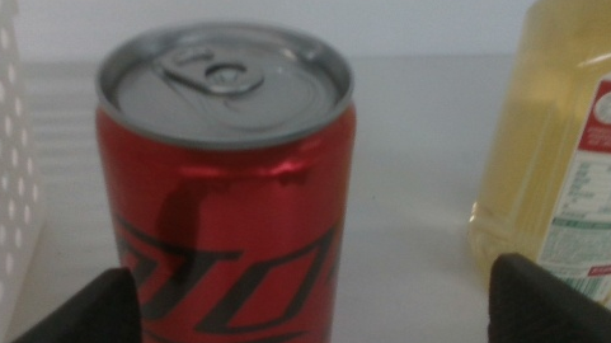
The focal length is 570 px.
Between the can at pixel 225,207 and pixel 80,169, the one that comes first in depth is the can at pixel 225,207.
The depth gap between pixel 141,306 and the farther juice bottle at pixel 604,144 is 6.9 cm.
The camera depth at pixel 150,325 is 13.5 cm.
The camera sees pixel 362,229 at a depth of 30.3 cm.
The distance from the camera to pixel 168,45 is 17.9 cm.
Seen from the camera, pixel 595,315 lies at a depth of 8.9 cm.
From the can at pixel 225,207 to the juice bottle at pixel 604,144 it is 14.9 cm.
